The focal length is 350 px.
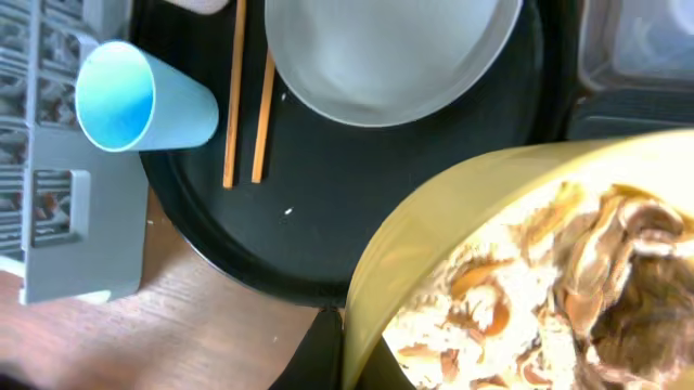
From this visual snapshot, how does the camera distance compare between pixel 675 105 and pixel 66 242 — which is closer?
pixel 675 105

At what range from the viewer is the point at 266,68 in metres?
0.300

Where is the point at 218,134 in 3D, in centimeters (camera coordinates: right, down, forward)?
(-11.5, -5.4, 32.2)

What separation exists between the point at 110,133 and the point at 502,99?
11.42 inches

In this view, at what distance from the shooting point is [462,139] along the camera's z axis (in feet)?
0.831

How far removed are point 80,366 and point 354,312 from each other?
0.478m

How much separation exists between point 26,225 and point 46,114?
87mm

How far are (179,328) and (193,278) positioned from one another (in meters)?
0.057

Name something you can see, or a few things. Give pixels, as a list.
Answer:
- small yellow bowl (510,270)

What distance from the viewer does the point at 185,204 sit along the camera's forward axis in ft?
1.094

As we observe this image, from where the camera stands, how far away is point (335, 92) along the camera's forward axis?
0.281 meters

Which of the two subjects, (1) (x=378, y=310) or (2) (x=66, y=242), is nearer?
(1) (x=378, y=310)

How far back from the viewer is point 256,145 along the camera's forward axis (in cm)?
30.7

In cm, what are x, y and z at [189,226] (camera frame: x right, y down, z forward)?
(-14.3, 3.0, 32.5)

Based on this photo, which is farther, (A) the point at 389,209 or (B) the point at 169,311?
(B) the point at 169,311

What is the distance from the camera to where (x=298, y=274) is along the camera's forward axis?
30.1 centimetres

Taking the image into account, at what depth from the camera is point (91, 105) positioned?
0.866 ft

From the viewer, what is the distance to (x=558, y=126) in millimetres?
229
